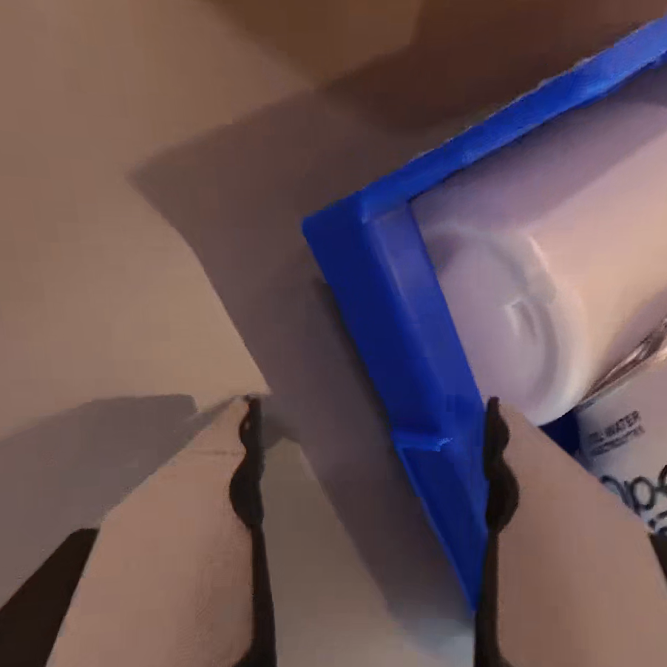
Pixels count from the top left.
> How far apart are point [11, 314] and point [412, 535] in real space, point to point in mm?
143
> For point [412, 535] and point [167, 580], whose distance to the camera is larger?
point [412, 535]
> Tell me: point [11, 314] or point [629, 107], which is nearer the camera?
point [11, 314]
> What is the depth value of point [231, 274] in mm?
175
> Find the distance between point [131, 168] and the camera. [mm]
163
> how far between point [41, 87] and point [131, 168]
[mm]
23
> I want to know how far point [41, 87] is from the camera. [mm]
154
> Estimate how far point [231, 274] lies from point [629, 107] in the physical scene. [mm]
121
